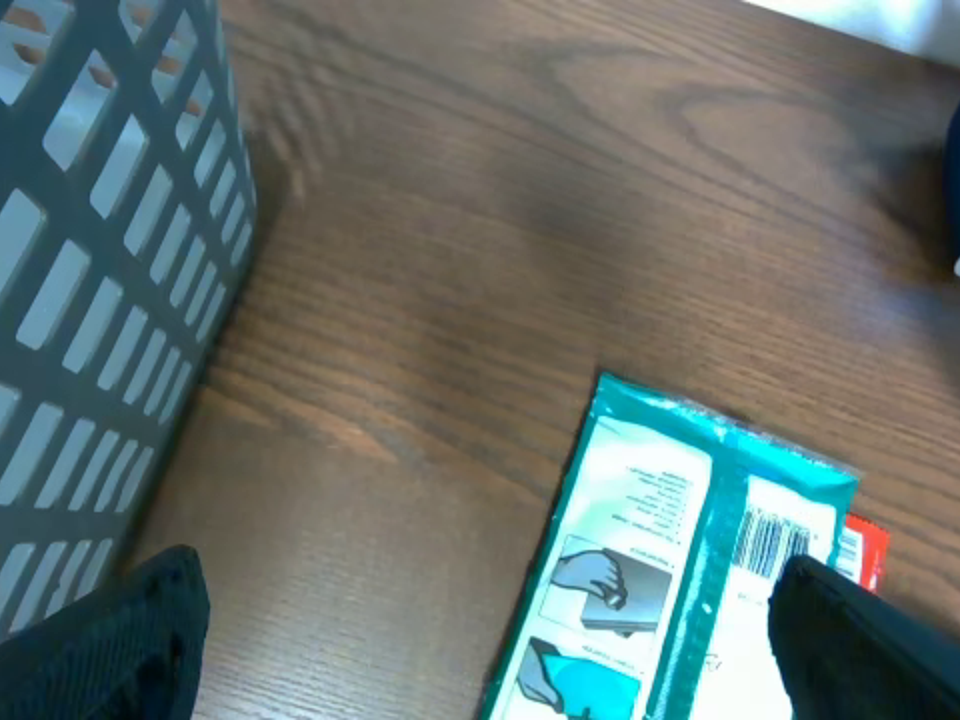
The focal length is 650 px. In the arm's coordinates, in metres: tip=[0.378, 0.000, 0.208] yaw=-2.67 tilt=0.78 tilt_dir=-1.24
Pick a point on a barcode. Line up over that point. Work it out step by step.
Barcode: at (771, 537)
Where the gripper would land: (428, 578)
Offset right in the image ≈ 0.159 m
Offset up in the image ≈ 0.020 m
Image right, in the arm's axes = (cos(yaw), sin(yaw)) = (cos(-2.67), sin(-2.67)) = (-0.891, -0.454)
Image up, in the arm's axes = (-sin(yaw), cos(yaw)) = (0.454, -0.891)
Move = offset right × image right + offset up × image up = 0.159 × (-0.891, -0.454) + 0.020 × (0.454, -0.891) = (-0.133, -0.090) m
Goal = tip + move = (0.378, 0.000) + (-0.133, -0.090) = (0.245, -0.090) m
Length of the move = √((-0.133)² + (-0.090)²) = 0.161 m
Lined up before the move (within 0.02 m)? 0.161 ≥ 0.02, so no
